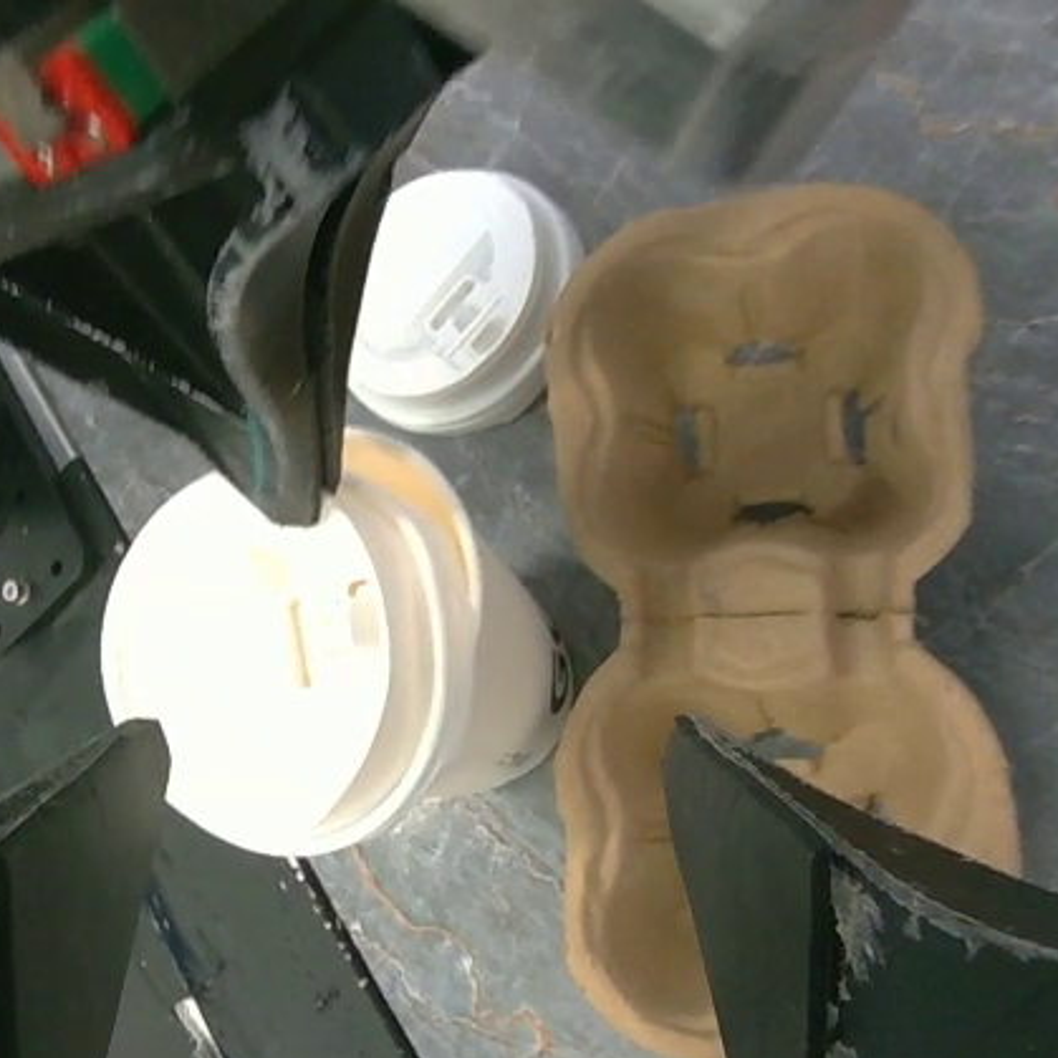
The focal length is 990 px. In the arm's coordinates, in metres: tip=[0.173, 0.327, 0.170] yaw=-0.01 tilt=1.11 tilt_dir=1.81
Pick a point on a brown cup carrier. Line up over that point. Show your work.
Brown cup carrier: pixel (761, 352)
Going straight down, the gripper lands at: (621, 766)
Error right in the picture ≈ 0.039 m
Error up in the picture ≈ 0.116 m
Picture right, in the arm's axes = (cos(yaw), sin(yaw)) = (cos(-0.01), sin(-0.01)) = (1.000, -0.010)
Picture up, in the arm's axes = (-sin(yaw), cos(yaw)) = (0.010, 1.000)
Move = error right × picture right + error up × picture up = 0.039 × (1.000, -0.010) + 0.116 × (0.010, 1.000) = (0.040, 0.116) m
Goal = tip + move = (0.173, 0.327) + (0.040, 0.116) = (0.213, 0.443) m
Length of the move = √(0.040² + 0.116²) = 0.123 m
Lined up to begin with (within 0.02 m)? 0.123 ≥ 0.02, so no
